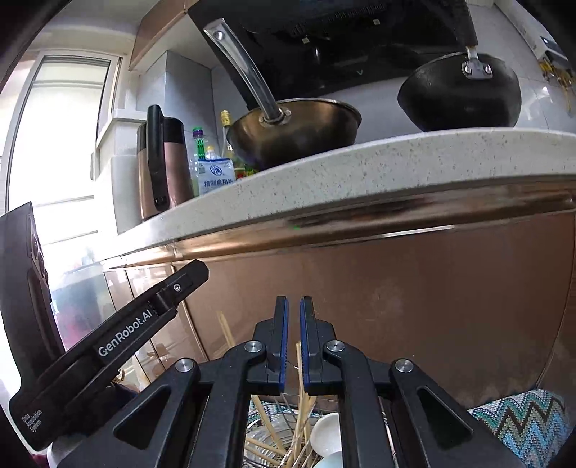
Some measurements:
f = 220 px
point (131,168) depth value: 45.1 centimeters
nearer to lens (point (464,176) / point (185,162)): point (464,176)
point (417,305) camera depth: 18.7 centimeters
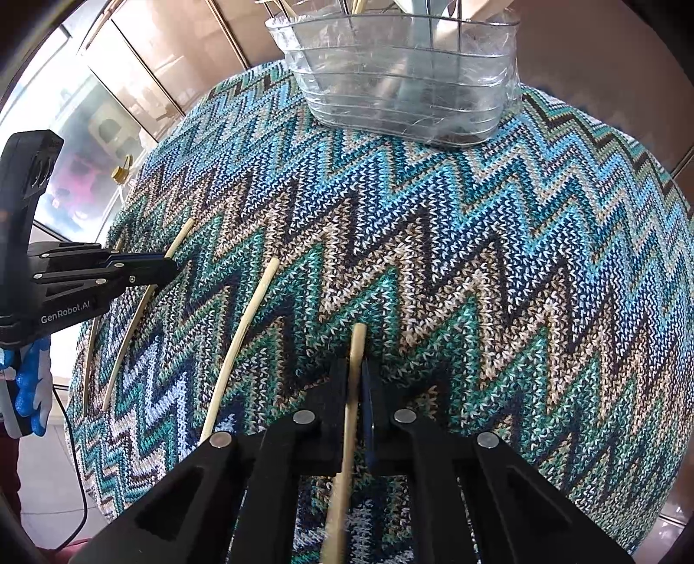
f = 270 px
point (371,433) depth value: 7.3 centimeters
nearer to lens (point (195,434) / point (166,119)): point (195,434)
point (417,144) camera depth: 14.6 centimeters
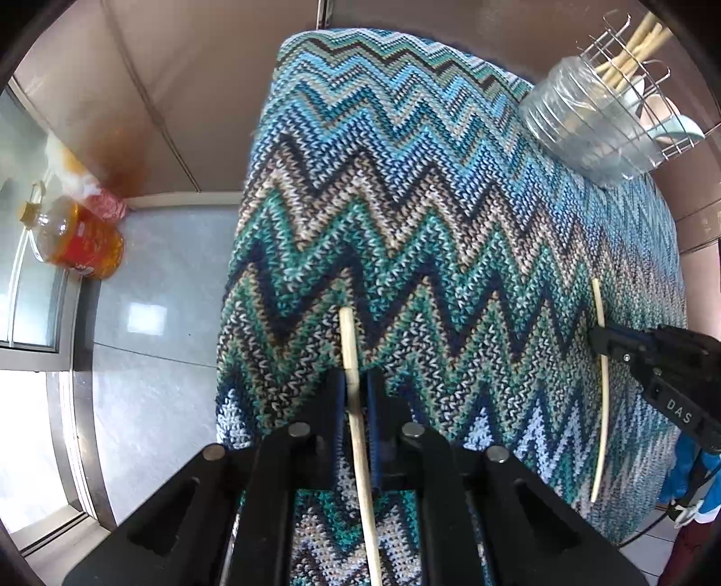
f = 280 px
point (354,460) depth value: 10.8 centimeters
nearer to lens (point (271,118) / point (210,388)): point (271,118)
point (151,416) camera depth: 50.5 centimeters
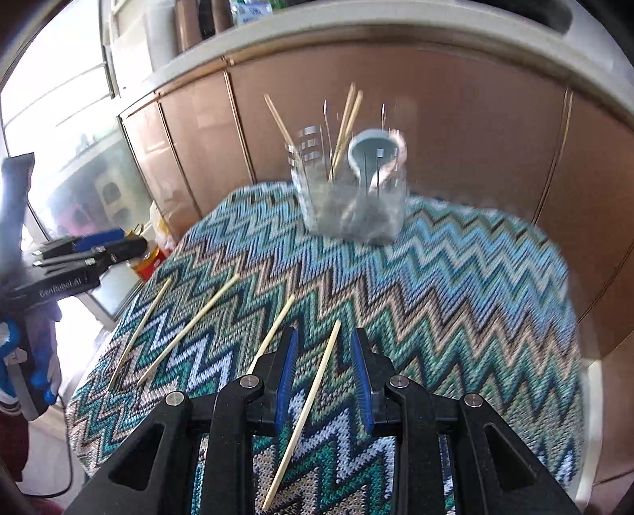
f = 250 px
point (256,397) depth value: 6.7 centimeters
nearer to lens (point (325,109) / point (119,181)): point (325,109)
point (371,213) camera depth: 28.9 centimeters
